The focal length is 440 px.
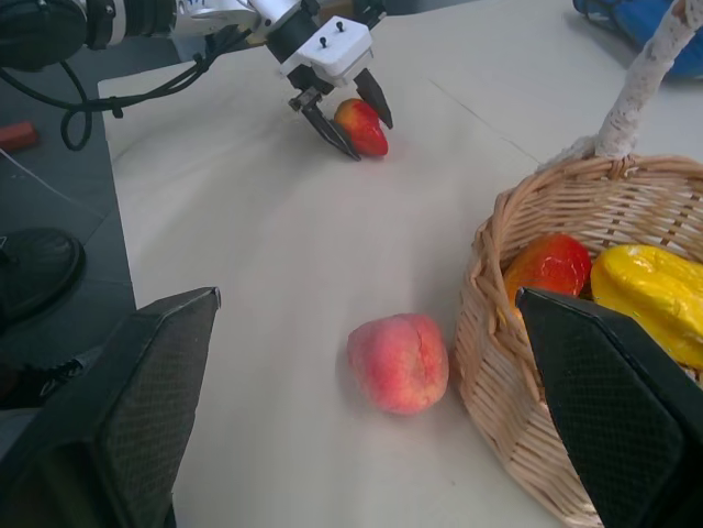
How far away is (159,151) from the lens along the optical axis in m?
0.492

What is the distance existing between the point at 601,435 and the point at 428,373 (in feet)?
0.578

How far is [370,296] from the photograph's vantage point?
0.339m

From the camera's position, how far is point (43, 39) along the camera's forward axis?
0.955 feet

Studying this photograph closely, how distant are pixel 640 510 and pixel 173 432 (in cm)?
7.4

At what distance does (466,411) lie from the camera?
275mm

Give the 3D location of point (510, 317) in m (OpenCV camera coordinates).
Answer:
(0.074, 0.024, 0.195)

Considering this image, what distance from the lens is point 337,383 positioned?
295mm

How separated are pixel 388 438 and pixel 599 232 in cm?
20.5

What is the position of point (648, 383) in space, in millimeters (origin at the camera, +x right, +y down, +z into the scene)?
(44, 17, 62)

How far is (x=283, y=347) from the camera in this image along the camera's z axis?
316 mm

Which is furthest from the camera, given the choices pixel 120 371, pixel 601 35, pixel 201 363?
pixel 601 35

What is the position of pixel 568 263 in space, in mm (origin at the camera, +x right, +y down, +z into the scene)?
(139, 0, 268)

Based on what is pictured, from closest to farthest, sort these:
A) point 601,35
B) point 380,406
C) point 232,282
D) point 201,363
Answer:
point 201,363 < point 380,406 < point 232,282 < point 601,35

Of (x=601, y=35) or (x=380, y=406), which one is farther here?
(x=601, y=35)

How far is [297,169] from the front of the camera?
1.481ft

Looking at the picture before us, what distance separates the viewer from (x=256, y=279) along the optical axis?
359mm

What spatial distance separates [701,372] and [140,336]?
0.306 metres

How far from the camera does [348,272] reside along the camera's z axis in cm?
35.7

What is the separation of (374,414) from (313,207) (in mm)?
207

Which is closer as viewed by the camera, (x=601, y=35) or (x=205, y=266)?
(x=205, y=266)

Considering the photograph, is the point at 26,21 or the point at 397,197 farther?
the point at 397,197

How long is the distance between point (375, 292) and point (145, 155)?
32.3 centimetres
